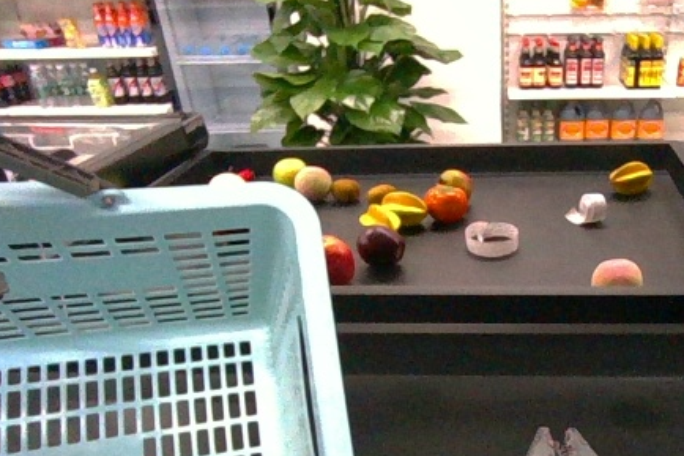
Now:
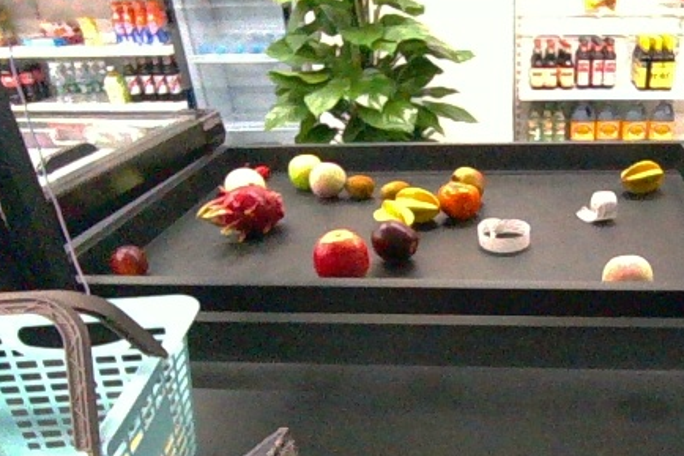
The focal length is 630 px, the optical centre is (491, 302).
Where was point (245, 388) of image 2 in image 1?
hidden
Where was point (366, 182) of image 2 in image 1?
[352, 185]
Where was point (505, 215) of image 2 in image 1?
[493, 218]
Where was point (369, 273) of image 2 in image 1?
[355, 280]
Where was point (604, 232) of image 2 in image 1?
[593, 235]
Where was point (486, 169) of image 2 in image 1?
[473, 171]
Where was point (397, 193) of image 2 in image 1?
[384, 197]
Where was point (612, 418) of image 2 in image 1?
[602, 428]
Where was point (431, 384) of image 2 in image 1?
[417, 394]
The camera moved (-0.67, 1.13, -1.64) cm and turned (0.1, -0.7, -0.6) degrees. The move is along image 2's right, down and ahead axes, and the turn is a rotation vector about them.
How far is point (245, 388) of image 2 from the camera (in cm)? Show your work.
Match in image 1: hidden, so can't triangulate
Depth ≈ 82.6 cm
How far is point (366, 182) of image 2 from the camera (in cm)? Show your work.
Match in image 1: (352, 185)
Lens distortion: small
With the camera's turn undone = (352, 185) rotated by (-0.1, 0.7, 0.6) degrees = (361, 185)
Parallax in x = 361 - 366 = -5 px, too small to triangulate
Depth ≈ 140.4 cm
